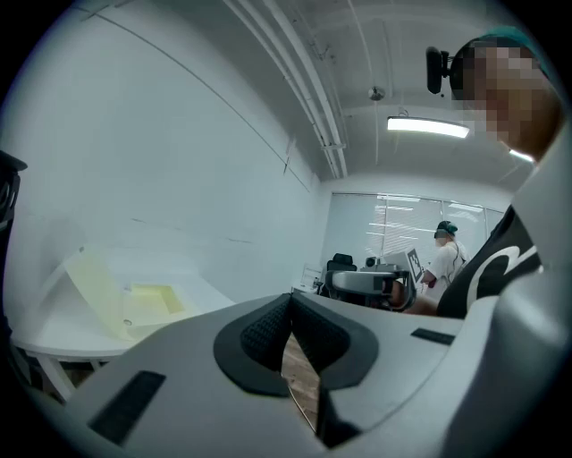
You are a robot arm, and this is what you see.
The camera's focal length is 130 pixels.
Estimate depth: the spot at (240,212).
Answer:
The camera is 1.198 metres from the spot at (240,212).
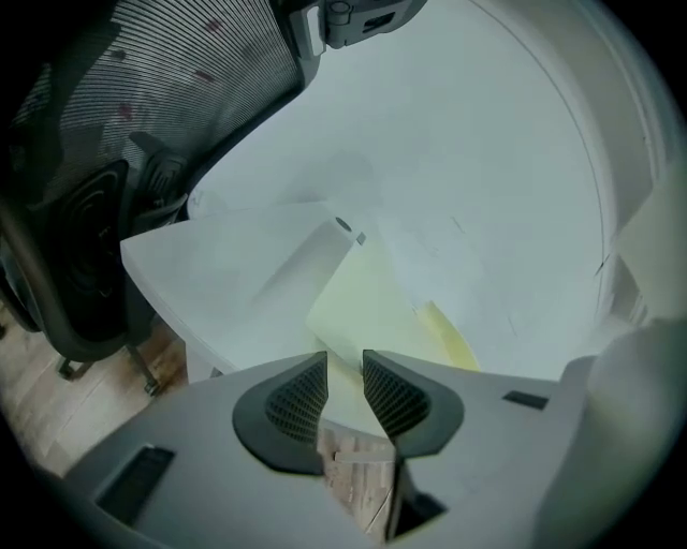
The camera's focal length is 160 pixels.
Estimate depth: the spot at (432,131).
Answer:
The camera is 0.431 metres from the spot at (432,131).
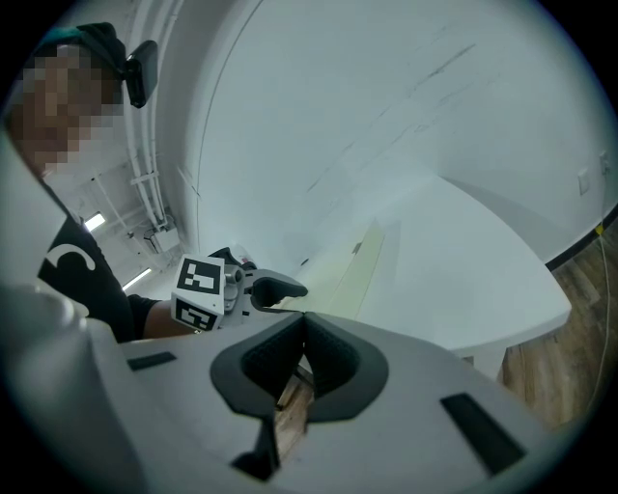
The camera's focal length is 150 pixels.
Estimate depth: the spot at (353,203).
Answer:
The camera is 0.660 metres from the spot at (353,203).
